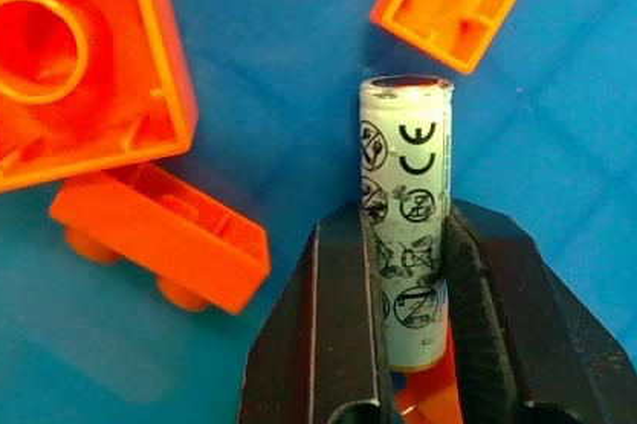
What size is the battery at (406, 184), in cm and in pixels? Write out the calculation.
Actual span ≈ 5.0 cm
Opposite edges: (406, 78), (406, 372)
Span in the image = 372 - 78 = 294 px
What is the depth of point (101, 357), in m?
0.11
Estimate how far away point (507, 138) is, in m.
0.11
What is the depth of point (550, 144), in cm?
11.2
